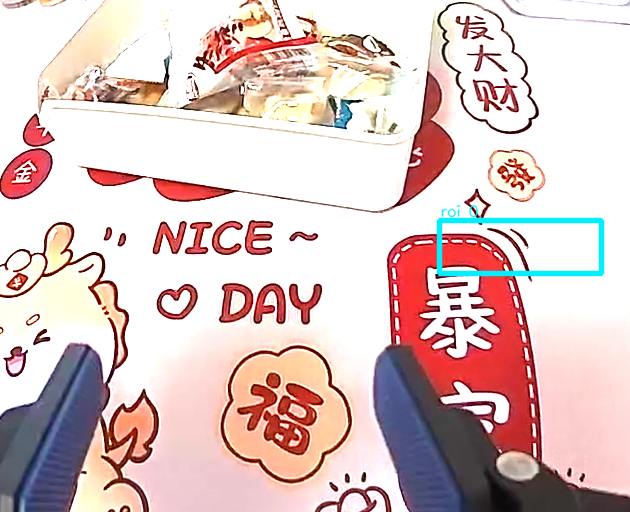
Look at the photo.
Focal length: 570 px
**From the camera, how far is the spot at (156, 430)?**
Approximately 335 mm.

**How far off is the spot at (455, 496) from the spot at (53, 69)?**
Best guess: 465 mm.

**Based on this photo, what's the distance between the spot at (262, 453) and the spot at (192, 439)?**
Approximately 45 mm.

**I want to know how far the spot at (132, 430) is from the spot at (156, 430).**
Somewhere around 15 mm.

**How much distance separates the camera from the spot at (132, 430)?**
Approximately 335 mm.

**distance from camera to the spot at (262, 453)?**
The spot at (262, 453) sits about 327 mm away.

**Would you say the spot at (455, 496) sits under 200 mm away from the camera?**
Yes

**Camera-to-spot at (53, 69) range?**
Its depth is about 426 mm.

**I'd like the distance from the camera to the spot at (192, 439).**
I'd estimate 333 mm.

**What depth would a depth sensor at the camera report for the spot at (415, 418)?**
That's 102 mm.

